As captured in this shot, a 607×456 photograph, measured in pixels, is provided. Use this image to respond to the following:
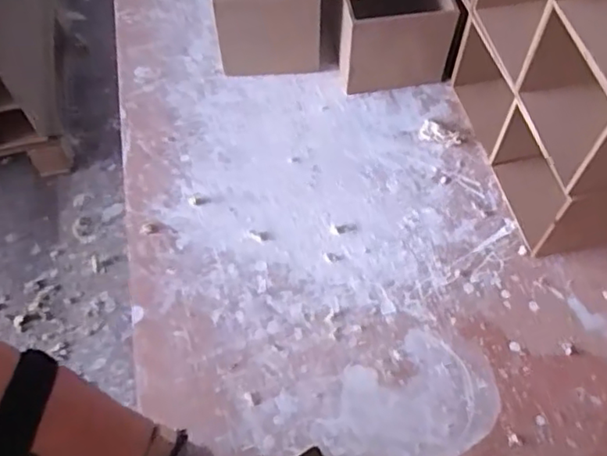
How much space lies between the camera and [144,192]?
0.61 metres

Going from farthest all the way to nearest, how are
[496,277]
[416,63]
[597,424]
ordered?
1. [416,63]
2. [496,277]
3. [597,424]

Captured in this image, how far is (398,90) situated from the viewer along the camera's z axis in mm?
666

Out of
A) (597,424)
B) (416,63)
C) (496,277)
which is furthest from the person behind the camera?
(416,63)

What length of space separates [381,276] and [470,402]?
13.0 centimetres

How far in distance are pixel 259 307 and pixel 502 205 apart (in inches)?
10.26

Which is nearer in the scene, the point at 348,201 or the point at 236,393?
the point at 236,393

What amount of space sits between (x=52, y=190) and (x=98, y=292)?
0.31 meters

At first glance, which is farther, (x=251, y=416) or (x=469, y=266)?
(x=469, y=266)

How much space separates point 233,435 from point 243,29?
378 mm

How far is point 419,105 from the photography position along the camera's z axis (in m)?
0.66

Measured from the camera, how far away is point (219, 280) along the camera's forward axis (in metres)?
0.57

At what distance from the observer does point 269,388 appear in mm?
523

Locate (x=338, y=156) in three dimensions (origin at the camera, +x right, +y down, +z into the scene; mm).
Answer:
(37, -76, 623)

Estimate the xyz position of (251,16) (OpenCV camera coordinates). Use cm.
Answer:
(-5.2, -21.2, 58.8)

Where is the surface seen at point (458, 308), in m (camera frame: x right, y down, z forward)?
(0.141, 0.071, 0.548)

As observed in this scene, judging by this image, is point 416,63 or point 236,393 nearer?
point 236,393

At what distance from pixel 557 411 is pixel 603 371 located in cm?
5.6

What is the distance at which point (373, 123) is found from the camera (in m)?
0.64

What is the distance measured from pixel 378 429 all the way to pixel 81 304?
3.201 feet

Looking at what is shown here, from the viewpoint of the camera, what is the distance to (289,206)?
603 millimetres

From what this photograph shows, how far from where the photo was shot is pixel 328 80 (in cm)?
67.3

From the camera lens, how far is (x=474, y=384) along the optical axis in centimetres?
51.8
